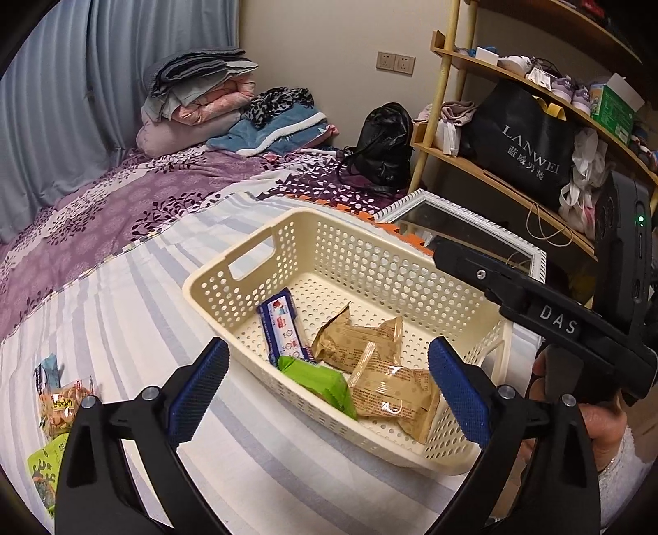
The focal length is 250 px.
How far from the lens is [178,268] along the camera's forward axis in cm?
39.2

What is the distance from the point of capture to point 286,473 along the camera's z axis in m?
0.178

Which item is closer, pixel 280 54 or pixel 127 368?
pixel 127 368

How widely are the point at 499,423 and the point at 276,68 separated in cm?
162.8

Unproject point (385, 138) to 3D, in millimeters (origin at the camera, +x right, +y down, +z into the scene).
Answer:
(213, -470, 800)

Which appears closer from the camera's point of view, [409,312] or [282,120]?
[409,312]

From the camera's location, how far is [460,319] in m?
0.263

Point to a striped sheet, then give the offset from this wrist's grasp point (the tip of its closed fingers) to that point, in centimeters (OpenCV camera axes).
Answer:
[136,313], offset (-29.3, 3.2, 17.6)

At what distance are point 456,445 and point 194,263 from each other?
1.459 feet

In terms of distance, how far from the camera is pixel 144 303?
32.4 centimetres

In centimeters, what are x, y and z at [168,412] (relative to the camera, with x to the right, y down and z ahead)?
(-5.0, 4.5, 5.9)

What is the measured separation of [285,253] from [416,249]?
24.4 cm

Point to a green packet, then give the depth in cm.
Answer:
[319, 381], 18.6 cm

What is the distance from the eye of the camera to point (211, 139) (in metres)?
1.058

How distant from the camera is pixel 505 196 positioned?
0.737 metres

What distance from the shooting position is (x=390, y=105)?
77.5 cm

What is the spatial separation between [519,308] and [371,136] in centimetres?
90.7

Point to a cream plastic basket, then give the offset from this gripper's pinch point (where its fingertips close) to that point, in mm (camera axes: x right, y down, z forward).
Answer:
[313, 243], offset (-18, -71, 212)

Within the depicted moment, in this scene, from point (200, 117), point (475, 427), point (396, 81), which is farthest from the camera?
point (200, 117)

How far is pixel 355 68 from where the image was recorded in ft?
2.835
